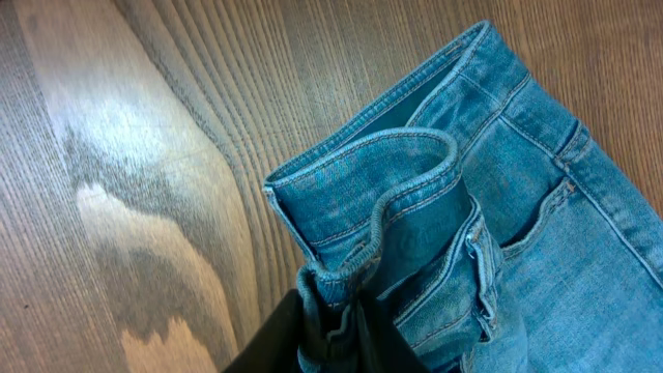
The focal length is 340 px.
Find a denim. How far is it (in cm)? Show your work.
Position in the image: (514, 284)
Edge pixels: (267, 196), (642, 196)
Size in the image = 642 - 267 = 375 px
Physical size ≈ 22.8 cm
Distance from the camera = focal length · physical size / size in the image = 340 · 22.8 / 375 = 20.7 cm
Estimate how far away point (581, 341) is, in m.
0.203
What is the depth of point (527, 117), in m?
0.189
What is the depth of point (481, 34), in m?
0.196
